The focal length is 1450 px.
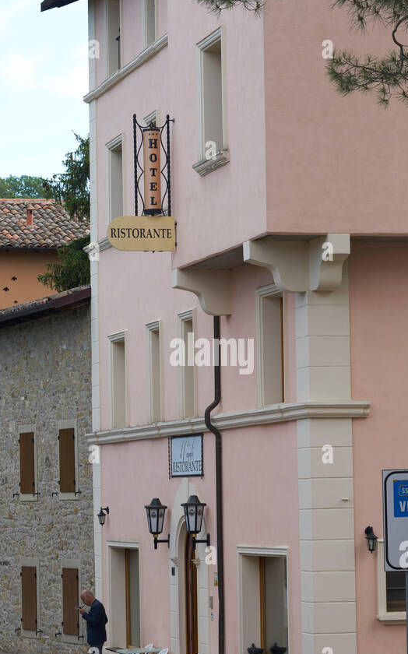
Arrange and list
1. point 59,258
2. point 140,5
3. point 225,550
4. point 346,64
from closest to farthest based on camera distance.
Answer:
1. point 346,64
2. point 225,550
3. point 140,5
4. point 59,258

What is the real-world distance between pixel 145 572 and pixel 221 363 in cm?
468

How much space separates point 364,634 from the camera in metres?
17.1

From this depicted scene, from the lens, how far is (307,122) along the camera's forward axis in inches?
673

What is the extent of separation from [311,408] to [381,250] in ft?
7.13

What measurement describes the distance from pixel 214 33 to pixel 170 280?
4145 millimetres

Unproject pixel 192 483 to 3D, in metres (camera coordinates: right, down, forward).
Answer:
(-0.17, 2.30, 21.33)

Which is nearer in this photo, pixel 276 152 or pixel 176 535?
pixel 276 152

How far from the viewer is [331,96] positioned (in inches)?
676

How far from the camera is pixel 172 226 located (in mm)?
20286

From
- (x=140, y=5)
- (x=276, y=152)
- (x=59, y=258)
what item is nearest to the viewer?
(x=276, y=152)

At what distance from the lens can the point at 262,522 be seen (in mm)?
18685

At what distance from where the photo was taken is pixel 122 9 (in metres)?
25.4

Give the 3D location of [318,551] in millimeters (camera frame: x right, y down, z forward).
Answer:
(1365, 2669, 17127)

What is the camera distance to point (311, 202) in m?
16.9

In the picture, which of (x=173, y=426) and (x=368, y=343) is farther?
(x=173, y=426)

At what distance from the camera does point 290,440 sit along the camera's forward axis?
17.9 meters

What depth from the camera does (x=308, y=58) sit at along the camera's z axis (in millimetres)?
17178

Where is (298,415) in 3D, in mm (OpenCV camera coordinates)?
(1145, 1069, 17511)

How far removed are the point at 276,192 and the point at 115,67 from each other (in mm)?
9871

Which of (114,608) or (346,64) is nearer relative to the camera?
(346,64)

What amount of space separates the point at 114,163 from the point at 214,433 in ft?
23.8

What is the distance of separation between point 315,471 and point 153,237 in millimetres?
4657
